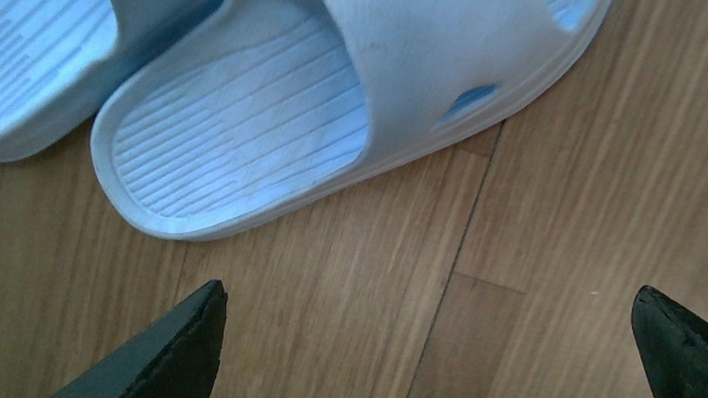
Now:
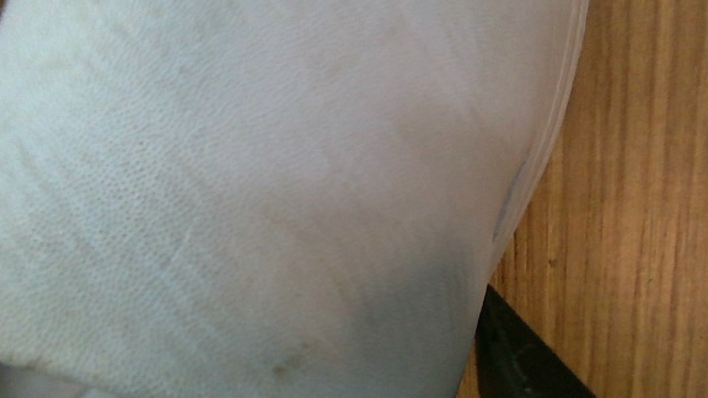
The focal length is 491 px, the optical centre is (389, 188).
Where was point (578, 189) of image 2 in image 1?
[641, 83]
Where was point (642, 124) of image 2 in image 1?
[689, 59]
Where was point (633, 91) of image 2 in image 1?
[691, 39]
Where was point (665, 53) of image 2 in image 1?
out of view
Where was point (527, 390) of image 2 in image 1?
on the gripper
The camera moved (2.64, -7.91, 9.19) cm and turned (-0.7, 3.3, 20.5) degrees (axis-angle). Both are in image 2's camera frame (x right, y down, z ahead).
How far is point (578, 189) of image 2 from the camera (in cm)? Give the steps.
In image 1: (641, 83)
Lens distortion: small
Without the rotation = (641, 83) rotated by (0.7, -3.3, -20.5) degrees = (556, 4)
Parallax in y = 4 - 189 = -185 px
Pixels from centre = 4 - 188 = -184 px
Depth = (focal length · move down - pixels from centre · move ahead) / parallax = (491 · (-7.91) - (-184) · 9.19) / (-185) = (-3883.81 - (-1690.96)) / (-185) = -2192.85 / (-185) = 11.9 cm
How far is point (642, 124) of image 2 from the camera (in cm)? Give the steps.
In image 1: (689, 59)
Lens distortion: small
Without the rotation = (689, 59) rotated by (0.7, -3.3, -20.5) degrees = (591, -33)
Parallax in y = -33 - 124 = -157 px
Pixels from centre = -33 - 188 = -221 px
Depth = (focal length · move down - pixels from centre · move ahead) / parallax = (491 · (-7.91) - (-221) · 9.19) / (-157) = (-3883.81 - (-2030.99)) / (-157) = -1852.82 / (-157) = 11.8 cm
